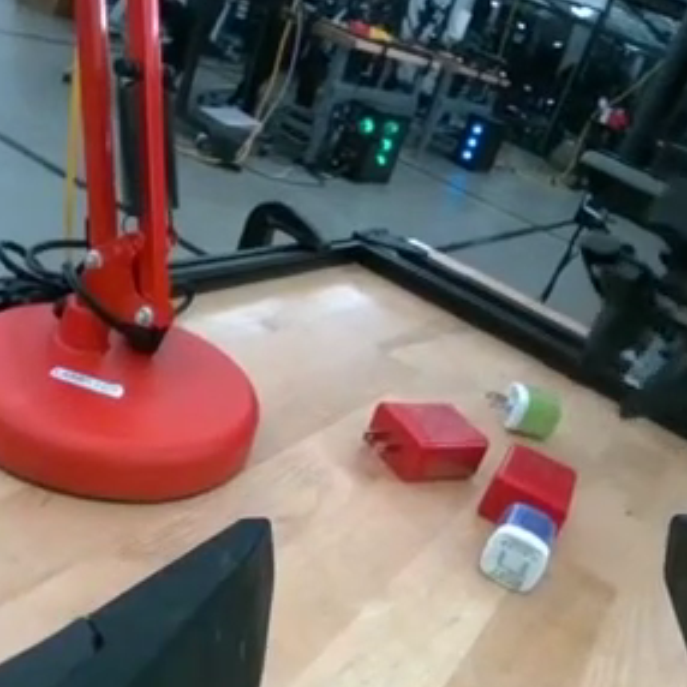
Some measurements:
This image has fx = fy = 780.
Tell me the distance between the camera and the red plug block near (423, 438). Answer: About 43.2 cm
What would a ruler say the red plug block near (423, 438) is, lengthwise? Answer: About 6.9 cm
